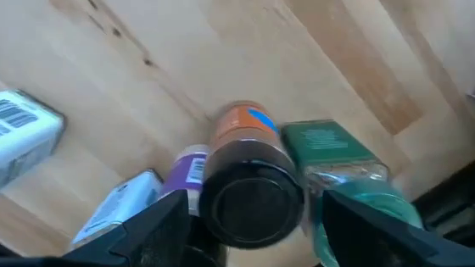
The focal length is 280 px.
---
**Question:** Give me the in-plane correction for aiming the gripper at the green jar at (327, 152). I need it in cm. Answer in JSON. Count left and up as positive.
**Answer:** {"left_cm": -4.1, "up_cm": 0.4}

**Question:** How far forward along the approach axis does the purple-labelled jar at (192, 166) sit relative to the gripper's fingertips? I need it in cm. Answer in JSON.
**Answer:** {"result_cm": 6.6}

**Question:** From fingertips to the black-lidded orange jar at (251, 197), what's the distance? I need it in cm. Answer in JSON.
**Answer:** {"result_cm": 0.3}

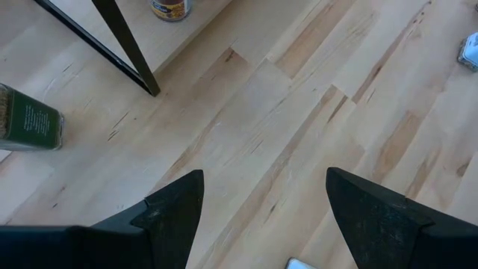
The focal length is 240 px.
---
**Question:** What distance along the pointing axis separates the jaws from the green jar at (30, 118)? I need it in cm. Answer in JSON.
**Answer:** {"result_cm": 10.0}

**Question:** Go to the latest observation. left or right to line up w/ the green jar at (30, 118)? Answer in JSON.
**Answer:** {"result": "left"}

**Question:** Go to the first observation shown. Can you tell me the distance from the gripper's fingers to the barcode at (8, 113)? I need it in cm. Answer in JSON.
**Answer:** {"result_cm": 16.9}

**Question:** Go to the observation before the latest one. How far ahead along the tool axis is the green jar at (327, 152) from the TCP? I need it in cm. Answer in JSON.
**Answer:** {"result_cm": 4.3}

